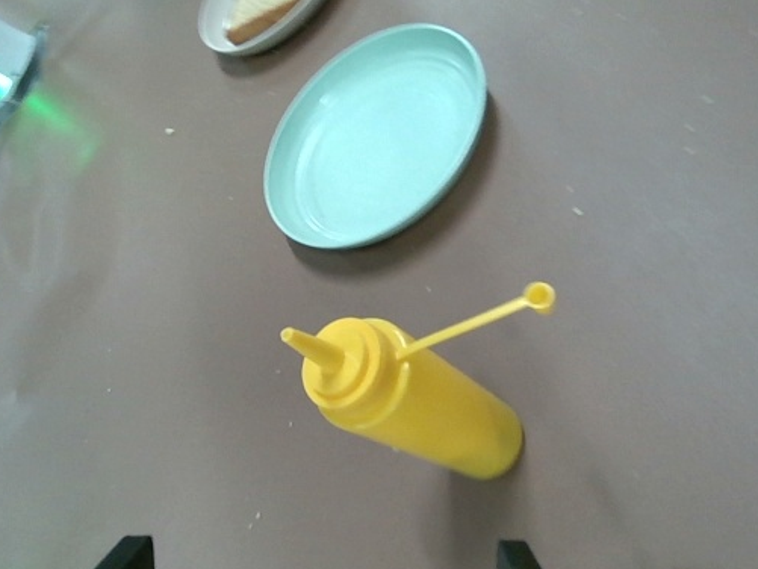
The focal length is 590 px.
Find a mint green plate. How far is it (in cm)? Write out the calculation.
Location: (374, 139)
Edges: (282, 231), (470, 44)
Apparent size = √((470 - 282)² + (231 - 44)²) = 265 px
True size ≈ 19.6 cm
Depth = focal length · true size / apparent size = 590 · 19.6 / 265 = 43.6 cm
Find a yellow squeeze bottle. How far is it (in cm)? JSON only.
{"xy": [377, 383], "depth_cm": 22.0}
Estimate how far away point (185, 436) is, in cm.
47.9
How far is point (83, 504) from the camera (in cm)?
51.8
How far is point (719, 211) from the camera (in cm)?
31.5
